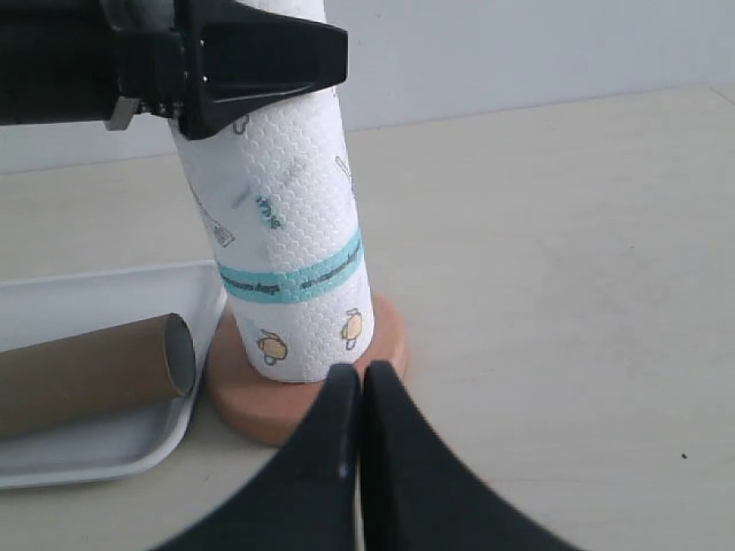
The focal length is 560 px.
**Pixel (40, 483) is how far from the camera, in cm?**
31.5 cm

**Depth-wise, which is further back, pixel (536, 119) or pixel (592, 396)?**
pixel (536, 119)

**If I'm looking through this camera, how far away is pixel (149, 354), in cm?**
31.7 cm

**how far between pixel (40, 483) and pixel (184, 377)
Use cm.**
9.4 cm

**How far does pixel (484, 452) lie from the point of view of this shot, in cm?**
30.2 cm

